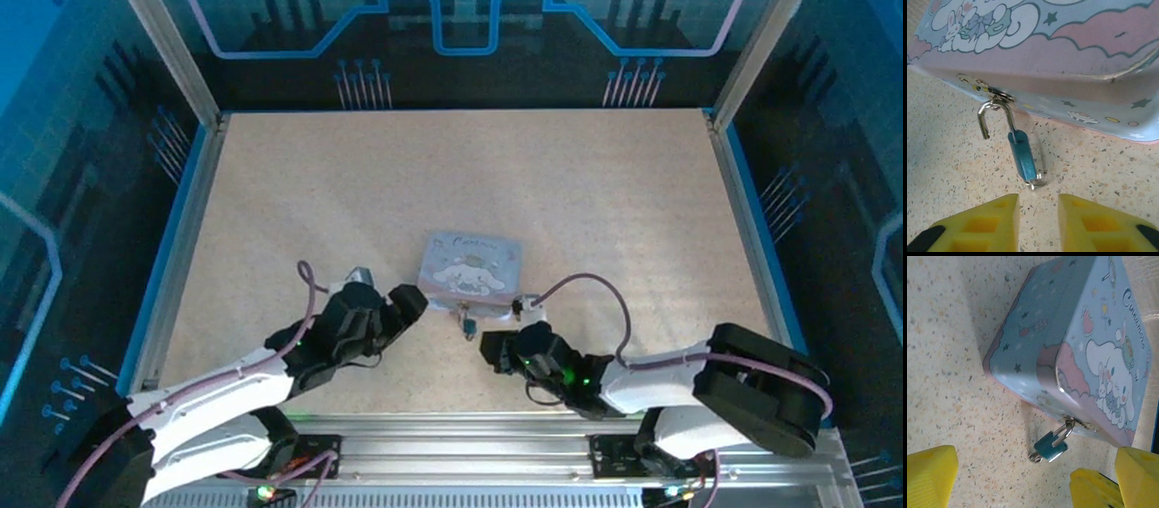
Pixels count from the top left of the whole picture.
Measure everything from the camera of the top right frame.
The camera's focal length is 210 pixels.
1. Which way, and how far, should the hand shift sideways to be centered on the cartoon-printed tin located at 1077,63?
1.1cm to the right
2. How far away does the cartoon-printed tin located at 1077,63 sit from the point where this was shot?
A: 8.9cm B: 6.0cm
B
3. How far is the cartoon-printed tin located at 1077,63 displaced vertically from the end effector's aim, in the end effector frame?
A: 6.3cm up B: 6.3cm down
A
